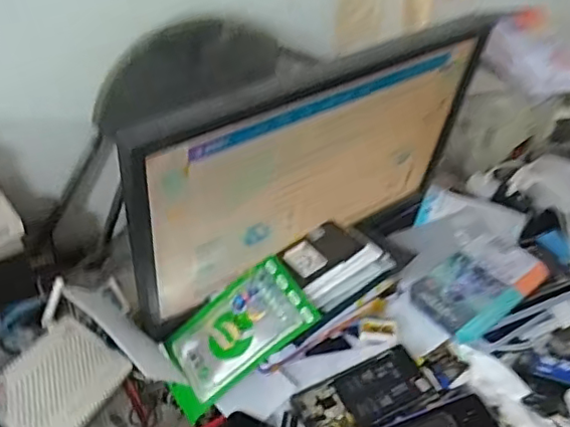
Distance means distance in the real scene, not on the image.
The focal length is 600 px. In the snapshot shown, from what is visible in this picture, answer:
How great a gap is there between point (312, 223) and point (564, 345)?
1.150 feet

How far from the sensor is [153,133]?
478 millimetres

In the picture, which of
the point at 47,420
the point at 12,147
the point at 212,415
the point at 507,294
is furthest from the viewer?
the point at 12,147

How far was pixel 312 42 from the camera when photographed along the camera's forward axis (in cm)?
85.5

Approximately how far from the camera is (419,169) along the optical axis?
0.788m

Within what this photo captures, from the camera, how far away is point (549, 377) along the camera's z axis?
69.5cm

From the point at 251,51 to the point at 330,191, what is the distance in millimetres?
197

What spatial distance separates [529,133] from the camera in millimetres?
918

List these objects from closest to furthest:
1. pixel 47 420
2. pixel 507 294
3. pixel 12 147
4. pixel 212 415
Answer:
pixel 47 420, pixel 212 415, pixel 507 294, pixel 12 147

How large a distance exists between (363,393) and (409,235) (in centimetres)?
24.9

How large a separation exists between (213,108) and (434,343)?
0.431 meters

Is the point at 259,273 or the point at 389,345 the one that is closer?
the point at 259,273

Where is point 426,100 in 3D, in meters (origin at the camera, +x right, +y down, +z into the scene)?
(0.167, -0.132, 0.700)

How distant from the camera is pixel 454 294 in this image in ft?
2.333

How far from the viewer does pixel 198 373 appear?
2.086ft

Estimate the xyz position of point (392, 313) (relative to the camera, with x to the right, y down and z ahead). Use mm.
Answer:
(141, 131, 776)

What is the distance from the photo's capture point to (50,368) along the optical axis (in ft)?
1.998

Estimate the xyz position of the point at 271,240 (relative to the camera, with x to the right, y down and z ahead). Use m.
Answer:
(-0.015, 0.032, 0.693)

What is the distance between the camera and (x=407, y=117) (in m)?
0.705

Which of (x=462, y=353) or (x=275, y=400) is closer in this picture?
(x=275, y=400)

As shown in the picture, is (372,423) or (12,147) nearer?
(372,423)

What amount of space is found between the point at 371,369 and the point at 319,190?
22.0cm

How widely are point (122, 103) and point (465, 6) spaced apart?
0.569 metres
